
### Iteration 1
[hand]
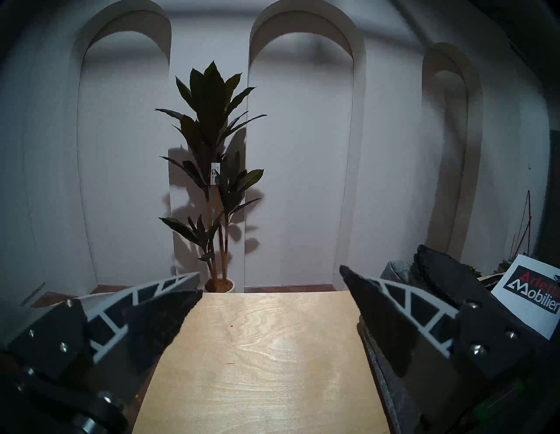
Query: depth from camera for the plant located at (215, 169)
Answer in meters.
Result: Roughly 1.20 m.
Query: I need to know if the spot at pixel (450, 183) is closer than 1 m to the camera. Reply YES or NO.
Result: NO
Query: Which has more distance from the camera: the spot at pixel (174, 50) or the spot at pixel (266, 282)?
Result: The spot at pixel (266, 282) is further away.
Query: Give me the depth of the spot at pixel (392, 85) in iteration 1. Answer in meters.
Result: Maybe 1.37 m.

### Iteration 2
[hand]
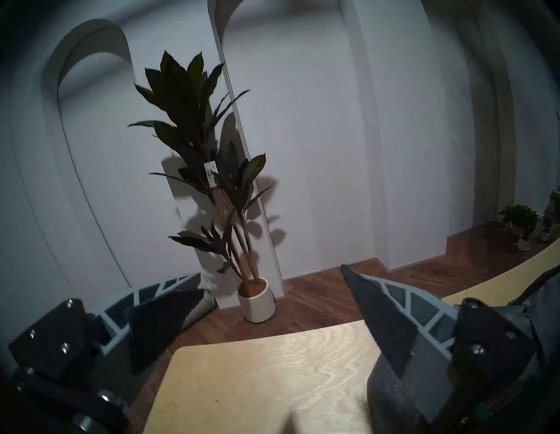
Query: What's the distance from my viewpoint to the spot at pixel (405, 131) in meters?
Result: Approximately 1.19 m.
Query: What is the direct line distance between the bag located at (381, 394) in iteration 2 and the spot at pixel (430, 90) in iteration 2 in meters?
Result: Looks like 1.55 m.
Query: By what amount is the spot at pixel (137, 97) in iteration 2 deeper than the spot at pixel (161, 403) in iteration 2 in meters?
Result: Roughly 0.95 m farther from the camera.
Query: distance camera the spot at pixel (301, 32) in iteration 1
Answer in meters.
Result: Looks like 1.38 m.
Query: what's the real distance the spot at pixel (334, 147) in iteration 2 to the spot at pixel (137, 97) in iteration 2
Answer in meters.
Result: 1.33 m
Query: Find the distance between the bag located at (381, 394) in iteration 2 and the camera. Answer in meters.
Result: Roughly 0.19 m.
